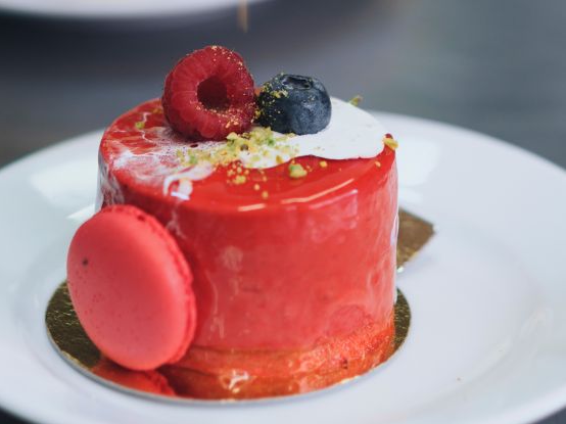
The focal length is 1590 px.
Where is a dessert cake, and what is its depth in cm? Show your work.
Pixel: (242, 236)
Edges: (218, 395), (279, 74)
Apparent size = √((279 − 218)² + (395 − 74)²) = 327 px
Real size ≈ 7.5 cm
Distance = focal length × real size ÷ apparent size = 1590 × 7.5 ÷ 327 = 36.5 cm
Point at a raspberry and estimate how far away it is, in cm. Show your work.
Pixel: (209, 94)
Edges: (172, 126), (244, 65)
Apparent size = √((244 − 172)² + (126 − 65)²) = 94 px
Real size ≈ 2.2 cm
Distance = focal length × real size ÷ apparent size = 1590 × 2.2 ÷ 94 = 37.2 cm
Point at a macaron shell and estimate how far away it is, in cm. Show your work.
Pixel: (131, 288)
Edges: (102, 210), (159, 366)
Apparent size = √((159 − 102)² + (366 − 210)²) = 166 px
Real size ≈ 3.7 cm
Distance = focal length × real size ÷ apparent size = 1590 × 3.7 ÷ 166 = 35.4 cm
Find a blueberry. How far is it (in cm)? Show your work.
Pixel: (294, 104)
Edges: (257, 99), (331, 109)
Apparent size = √((331 − 257)² + (109 − 99)²) = 75 px
Real size ≈ 1.7 cm
Distance = focal length × real size ÷ apparent size = 1590 × 1.7 ÷ 75 = 36.0 cm
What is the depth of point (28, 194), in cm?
44.1
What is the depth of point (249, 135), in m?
0.375
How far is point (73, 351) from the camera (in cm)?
37.5
